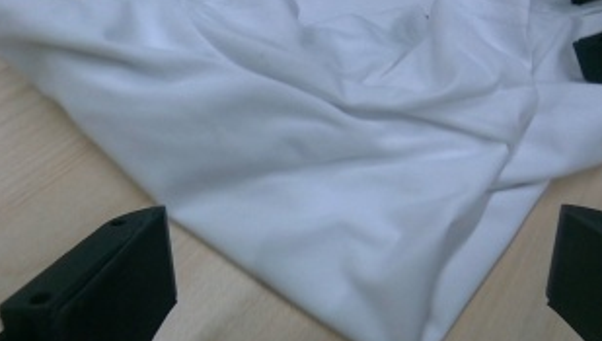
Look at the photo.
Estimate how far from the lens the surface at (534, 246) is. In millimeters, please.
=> 152 millimeters
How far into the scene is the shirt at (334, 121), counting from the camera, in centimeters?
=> 14.7 centimeters
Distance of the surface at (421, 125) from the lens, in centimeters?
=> 15.3 centimeters
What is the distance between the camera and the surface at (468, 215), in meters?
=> 0.142 meters
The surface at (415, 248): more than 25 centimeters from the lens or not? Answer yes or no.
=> No
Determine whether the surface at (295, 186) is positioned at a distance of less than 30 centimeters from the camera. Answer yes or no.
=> Yes
